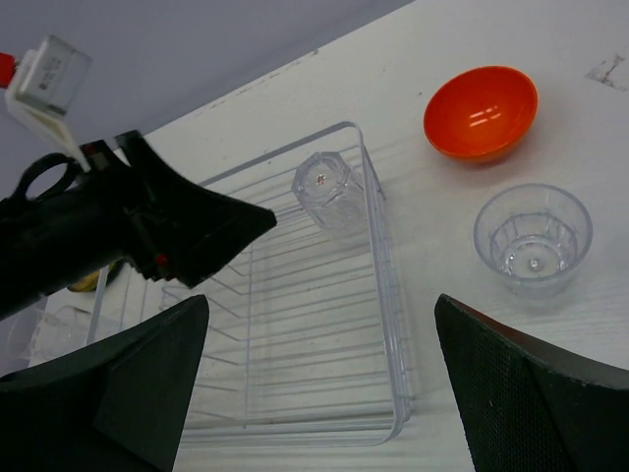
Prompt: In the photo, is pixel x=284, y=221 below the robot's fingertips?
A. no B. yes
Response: A

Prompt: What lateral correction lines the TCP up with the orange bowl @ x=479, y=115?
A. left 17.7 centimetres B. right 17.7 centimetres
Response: B

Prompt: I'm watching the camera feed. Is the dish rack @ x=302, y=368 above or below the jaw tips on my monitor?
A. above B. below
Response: B

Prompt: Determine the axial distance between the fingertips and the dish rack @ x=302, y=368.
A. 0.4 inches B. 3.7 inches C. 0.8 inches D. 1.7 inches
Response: B

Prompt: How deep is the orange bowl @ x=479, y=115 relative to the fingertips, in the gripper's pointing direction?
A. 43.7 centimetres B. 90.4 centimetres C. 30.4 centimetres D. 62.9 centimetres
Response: C

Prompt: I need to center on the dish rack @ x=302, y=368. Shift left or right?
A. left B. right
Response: A

